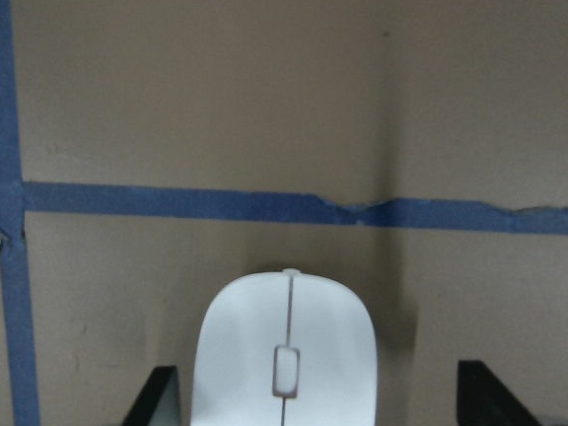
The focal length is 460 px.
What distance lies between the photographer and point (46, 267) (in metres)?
0.156

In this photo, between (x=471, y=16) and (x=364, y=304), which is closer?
(x=471, y=16)

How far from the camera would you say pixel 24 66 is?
14.2 centimetres

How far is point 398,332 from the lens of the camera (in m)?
0.157

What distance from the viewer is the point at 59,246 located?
154mm

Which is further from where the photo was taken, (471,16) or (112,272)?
(112,272)

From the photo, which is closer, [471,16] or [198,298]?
[471,16]

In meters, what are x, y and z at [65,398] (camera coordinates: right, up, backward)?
(-0.079, -0.068, -0.167)

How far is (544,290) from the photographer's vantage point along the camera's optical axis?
153mm

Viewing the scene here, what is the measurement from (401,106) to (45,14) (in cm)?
11.4

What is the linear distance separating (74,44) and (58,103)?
1.9cm

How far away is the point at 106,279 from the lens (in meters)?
0.156

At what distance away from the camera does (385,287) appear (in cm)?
15.4

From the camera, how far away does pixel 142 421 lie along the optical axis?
114mm

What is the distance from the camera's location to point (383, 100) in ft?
0.464

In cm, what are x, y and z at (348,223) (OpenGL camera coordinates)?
(2.1, -0.3, -15.0)

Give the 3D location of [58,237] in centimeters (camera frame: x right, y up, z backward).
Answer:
(-7.6, -0.8, -15.4)

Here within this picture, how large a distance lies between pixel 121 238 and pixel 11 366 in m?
0.065

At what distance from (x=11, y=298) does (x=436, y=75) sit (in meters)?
0.160

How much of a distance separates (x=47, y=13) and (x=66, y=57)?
14mm

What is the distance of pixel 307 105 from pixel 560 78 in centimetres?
7.8
